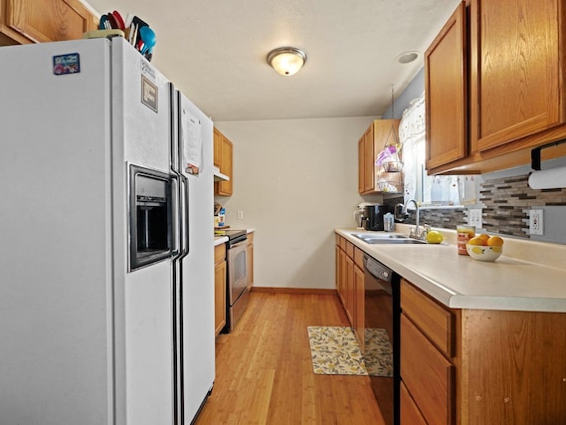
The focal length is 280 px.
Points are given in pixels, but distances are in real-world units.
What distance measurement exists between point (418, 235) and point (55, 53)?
2.51 metres

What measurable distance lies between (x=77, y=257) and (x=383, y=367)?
4.80 ft

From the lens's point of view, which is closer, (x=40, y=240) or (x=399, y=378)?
(x=40, y=240)

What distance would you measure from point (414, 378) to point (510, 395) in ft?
1.24

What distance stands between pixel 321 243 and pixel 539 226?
2.79 meters

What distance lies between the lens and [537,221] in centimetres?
128

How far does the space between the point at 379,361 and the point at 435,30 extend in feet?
7.36

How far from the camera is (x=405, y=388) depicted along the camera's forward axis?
1209 millimetres

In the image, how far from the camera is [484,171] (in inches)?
63.2

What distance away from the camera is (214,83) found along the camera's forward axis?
2884mm

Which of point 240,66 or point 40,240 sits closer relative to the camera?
point 40,240

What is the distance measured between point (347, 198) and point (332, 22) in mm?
2348

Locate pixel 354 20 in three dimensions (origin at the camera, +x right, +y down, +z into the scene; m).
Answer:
(0.48, -1.30, 1.94)

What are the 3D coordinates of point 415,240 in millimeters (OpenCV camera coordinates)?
(1068, 225, 2325)

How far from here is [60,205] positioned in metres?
0.96

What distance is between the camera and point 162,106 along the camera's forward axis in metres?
1.18

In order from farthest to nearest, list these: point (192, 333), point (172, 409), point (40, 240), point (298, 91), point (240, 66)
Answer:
point (298, 91) > point (240, 66) > point (192, 333) > point (172, 409) > point (40, 240)

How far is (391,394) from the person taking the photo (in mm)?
1359

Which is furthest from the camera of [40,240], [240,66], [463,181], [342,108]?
[342,108]

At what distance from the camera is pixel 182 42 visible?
2156 mm

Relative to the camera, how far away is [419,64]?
256 centimetres

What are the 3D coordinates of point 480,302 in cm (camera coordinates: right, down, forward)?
(53, 24, 77)
